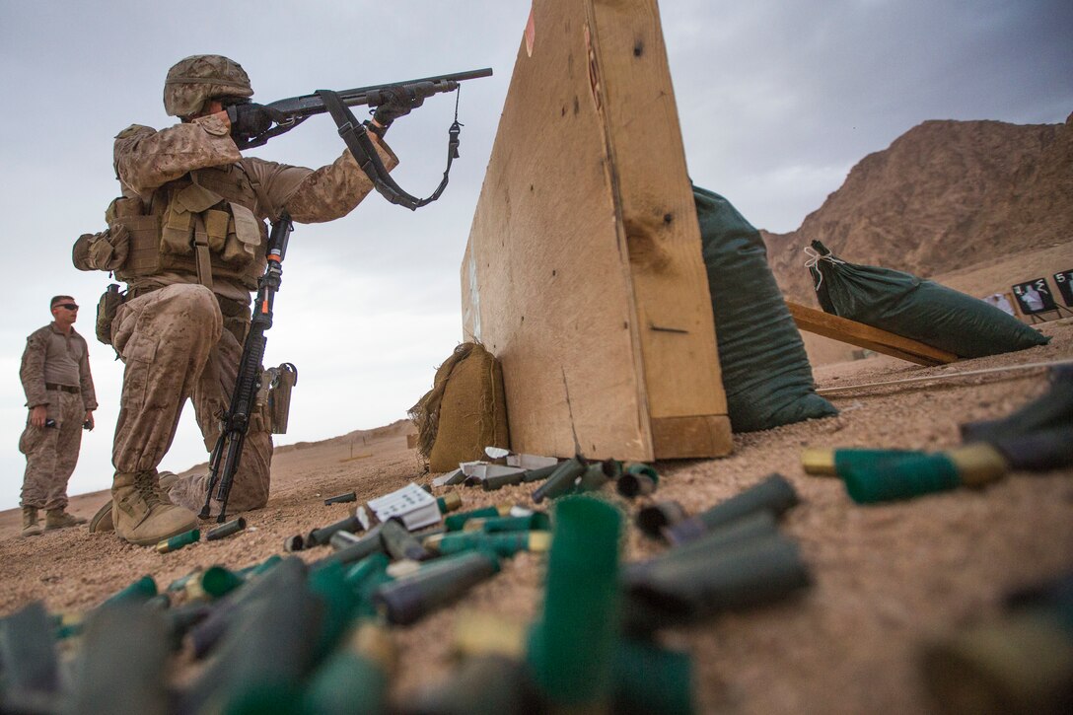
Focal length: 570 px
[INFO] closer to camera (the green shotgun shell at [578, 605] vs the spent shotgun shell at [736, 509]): The green shotgun shell
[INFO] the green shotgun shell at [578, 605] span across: 0.8 in
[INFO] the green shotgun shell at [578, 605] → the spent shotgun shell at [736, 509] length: 3.7 in
